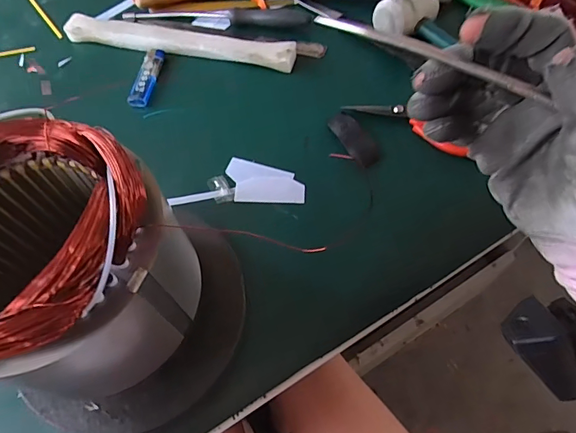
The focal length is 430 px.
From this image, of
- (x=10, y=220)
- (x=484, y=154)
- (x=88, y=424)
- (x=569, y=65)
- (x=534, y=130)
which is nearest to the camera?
(x=569, y=65)

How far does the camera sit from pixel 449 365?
1026mm

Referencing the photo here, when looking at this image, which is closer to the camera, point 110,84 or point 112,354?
point 112,354

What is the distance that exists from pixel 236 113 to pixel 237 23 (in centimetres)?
13.9

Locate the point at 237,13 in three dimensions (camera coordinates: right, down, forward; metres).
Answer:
(-0.065, -0.260, 0.547)

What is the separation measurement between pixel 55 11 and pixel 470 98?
1.948 ft

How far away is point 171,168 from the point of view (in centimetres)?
46.4

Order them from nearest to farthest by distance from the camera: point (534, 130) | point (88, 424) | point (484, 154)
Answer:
point (534, 130) < point (484, 154) < point (88, 424)

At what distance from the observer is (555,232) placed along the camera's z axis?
213 millimetres

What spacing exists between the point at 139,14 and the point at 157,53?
9.5 cm

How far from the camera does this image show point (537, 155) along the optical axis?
0.218m

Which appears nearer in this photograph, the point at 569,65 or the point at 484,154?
the point at 569,65

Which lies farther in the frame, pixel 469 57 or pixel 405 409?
pixel 405 409

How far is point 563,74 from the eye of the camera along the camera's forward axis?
17.7 centimetres

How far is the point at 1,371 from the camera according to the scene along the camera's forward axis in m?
0.224

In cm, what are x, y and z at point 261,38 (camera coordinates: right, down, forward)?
(-3.4, -22.9, 54.9)

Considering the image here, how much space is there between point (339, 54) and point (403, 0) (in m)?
0.089

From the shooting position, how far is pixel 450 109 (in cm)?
22.0

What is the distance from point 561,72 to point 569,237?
0.259ft

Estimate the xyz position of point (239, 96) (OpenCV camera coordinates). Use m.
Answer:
(-0.057, -0.143, 0.508)

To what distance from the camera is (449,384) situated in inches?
40.15

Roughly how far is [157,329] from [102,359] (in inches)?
2.05

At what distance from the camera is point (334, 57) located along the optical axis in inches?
20.10
